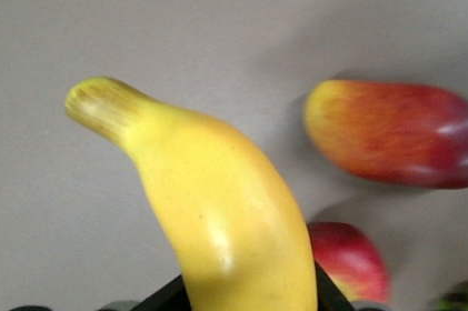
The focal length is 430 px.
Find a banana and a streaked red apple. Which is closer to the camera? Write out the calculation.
Banana: at (215, 213), depth: about 11.6 cm
Streaked red apple: at (356, 263), depth: about 25.6 cm
Compare the depths: 11.6 < 25.6
Closer to the camera: banana
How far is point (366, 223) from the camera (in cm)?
31.5
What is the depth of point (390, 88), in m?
0.262
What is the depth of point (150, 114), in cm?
12.8
